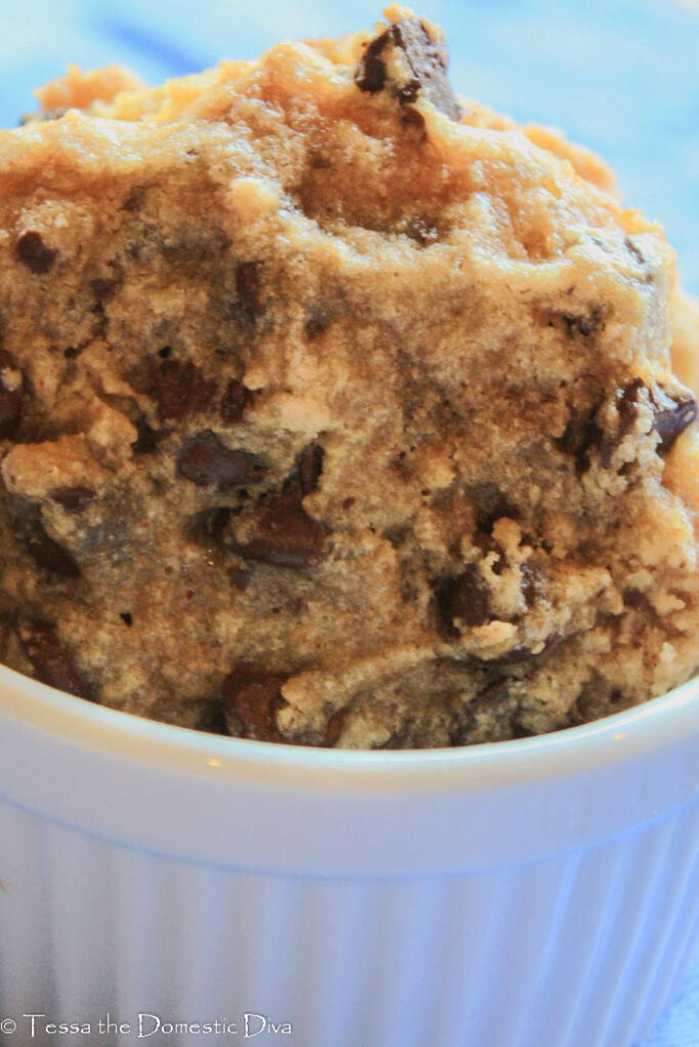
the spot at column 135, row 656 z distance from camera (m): 0.18
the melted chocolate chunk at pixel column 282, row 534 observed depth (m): 0.17
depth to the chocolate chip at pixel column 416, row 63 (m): 0.19
